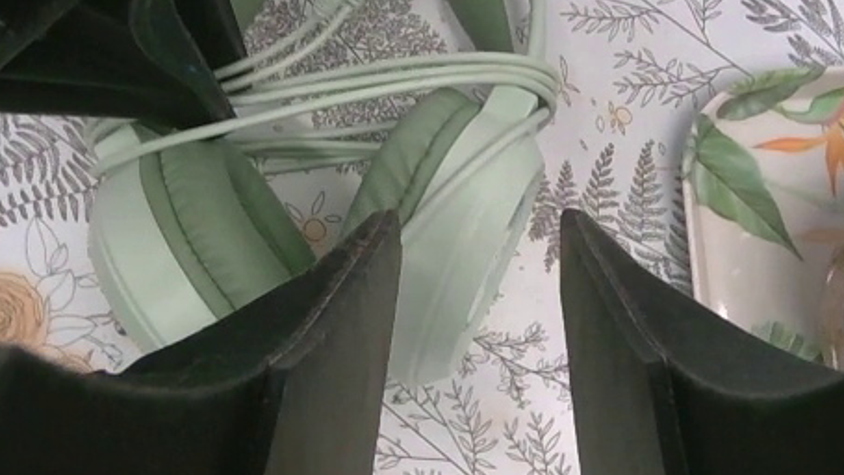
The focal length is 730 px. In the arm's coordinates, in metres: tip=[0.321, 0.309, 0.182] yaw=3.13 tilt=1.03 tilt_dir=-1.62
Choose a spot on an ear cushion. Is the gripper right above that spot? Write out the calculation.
Ear cushion: at (403, 167)
Spot straight below the gripper: (469, 234)
Gap right in the picture ~ -0.020 m
Gap up in the picture ~ 0.021 m
Picture right, in the arm's axes = (cos(yaw), sin(yaw)) = (cos(3.13), sin(3.13)) = (-1.000, 0.012)
Picture up, in the arm's axes = (-sin(yaw), cos(yaw)) = (-0.012, -1.000)
Move = gap right * picture right + gap up * picture up = -0.020 * (-1.000, 0.012) + 0.021 * (-0.012, -1.000) = (0.020, -0.021) m
Target = tip + move = (0.321, 0.309) + (0.020, -0.021) = (0.341, 0.288) m
Length of the move = sqrt(0.020**2 + (-0.021)**2) = 0.029 m
Lined up (within 0.02 m)? 0.029 >= 0.02, so no
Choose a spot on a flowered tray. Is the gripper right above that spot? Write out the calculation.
Flowered tray: at (804, 149)
Spot straight below the gripper: (469, 234)
Gap right in the picture ~ 0.150 m
Gap up in the picture ~ 0.039 m
Picture right, in the arm's axes = (cos(yaw), sin(yaw)) = (cos(3.13), sin(3.13)) = (-1.000, 0.012)
Picture up, in the arm's axes = (-sin(yaw), cos(yaw)) = (-0.012, -1.000)
Move = gap right * picture right + gap up * picture up = 0.150 * (-1.000, 0.012) + 0.039 * (-0.012, -1.000) = (-0.150, -0.037) m
Target = tip + move = (0.321, 0.309) + (-0.150, -0.037) = (0.171, 0.272) m
Length of the move = sqrt((-0.150)**2 + (-0.037)**2) = 0.154 m
Lined up (within 0.02 m)? 0.154 >= 0.02, so no
